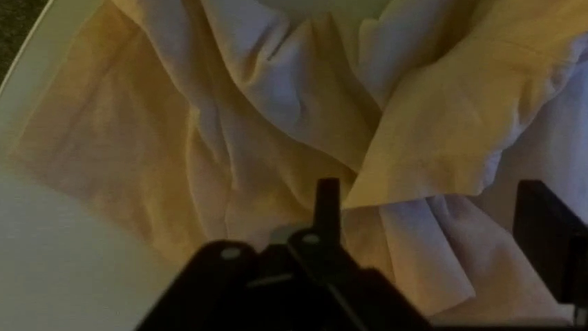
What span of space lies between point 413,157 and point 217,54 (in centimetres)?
10.2

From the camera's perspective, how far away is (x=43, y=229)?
352 millimetres

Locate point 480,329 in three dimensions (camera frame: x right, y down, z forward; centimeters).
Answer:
(3.5, 3.1, 9.4)

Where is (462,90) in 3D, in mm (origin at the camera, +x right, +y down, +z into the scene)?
(71, -32, 208)

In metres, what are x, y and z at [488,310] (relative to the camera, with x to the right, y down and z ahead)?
(0.121, 0.090, 0.312)

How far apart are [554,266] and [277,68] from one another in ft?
0.461

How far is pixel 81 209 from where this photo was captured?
336mm

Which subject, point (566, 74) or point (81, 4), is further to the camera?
point (81, 4)

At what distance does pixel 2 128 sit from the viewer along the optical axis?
1.019 feet

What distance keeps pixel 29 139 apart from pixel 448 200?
242mm

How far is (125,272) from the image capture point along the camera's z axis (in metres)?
0.359

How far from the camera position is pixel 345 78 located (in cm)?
24.2

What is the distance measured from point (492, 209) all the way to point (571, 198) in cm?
4.0

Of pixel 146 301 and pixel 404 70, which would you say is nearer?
pixel 404 70

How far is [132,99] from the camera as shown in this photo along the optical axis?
0.909 ft

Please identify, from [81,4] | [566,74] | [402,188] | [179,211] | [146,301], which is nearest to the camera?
[566,74]

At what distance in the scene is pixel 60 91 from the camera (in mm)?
284

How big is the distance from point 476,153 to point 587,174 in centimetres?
8.4

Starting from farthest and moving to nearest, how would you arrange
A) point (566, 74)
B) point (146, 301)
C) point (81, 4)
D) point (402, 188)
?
point (146, 301) > point (81, 4) > point (402, 188) > point (566, 74)

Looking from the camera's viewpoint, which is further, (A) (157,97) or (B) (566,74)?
(A) (157,97)

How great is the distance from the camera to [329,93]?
0.245m

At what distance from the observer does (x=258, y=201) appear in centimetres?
28.1

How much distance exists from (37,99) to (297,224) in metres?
0.160
